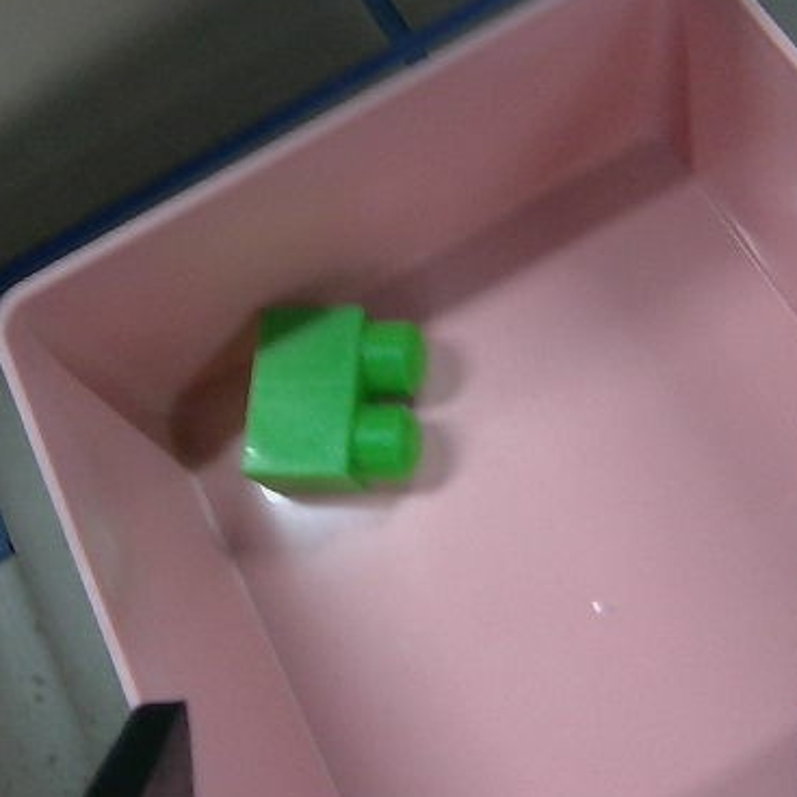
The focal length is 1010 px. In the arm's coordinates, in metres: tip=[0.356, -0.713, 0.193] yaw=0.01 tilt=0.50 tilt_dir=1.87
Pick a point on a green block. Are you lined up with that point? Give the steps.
Green block: at (330, 425)
Spot straight below the gripper: (548, 730)
Error right in the image ~ -0.066 m
Error up in the image ~ 0.100 m
Image right, in the arm's axes = (cos(yaw), sin(yaw)) = (cos(0.01), sin(0.01)) = (1.000, 0.010)
Image up, in the arm's axes = (-sin(yaw), cos(yaw)) = (-0.010, 1.000)
Move = error right * image right + error up * image up = -0.066 * (1.000, 0.010) + 0.100 * (-0.010, 1.000) = (-0.067, 0.099) m
Goal = tip + move = (0.356, -0.713) + (-0.067, 0.099) = (0.289, -0.614) m
Length of the move = sqrt((-0.067)**2 + 0.099**2) = 0.120 m
Lined up (within 0.02 m)? 0.120 >= 0.02, so no
